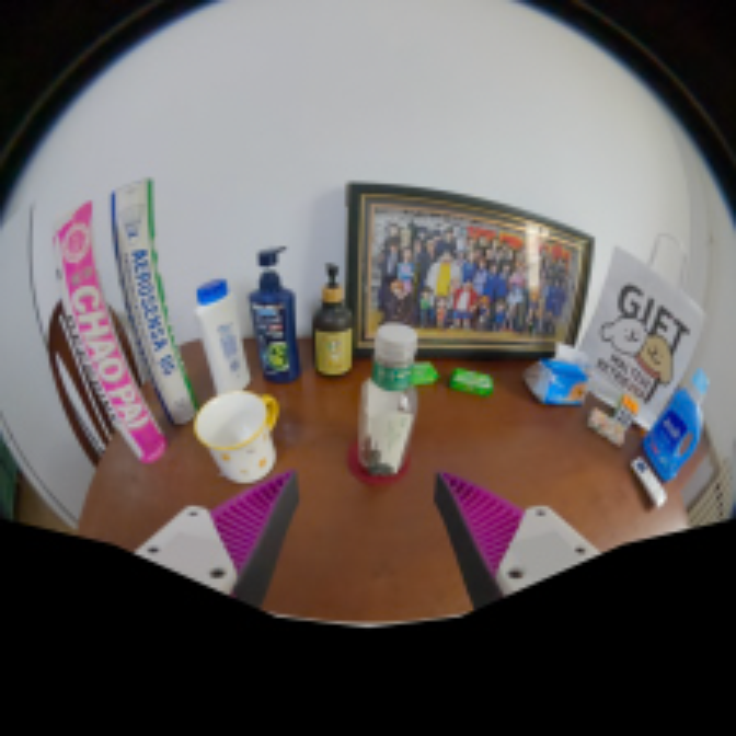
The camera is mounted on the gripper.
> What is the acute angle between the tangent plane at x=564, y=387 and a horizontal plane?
62°.
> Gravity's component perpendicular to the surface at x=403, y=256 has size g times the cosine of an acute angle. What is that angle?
78°.
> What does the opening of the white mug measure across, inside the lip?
90 mm.
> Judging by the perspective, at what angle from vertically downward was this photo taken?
54°.
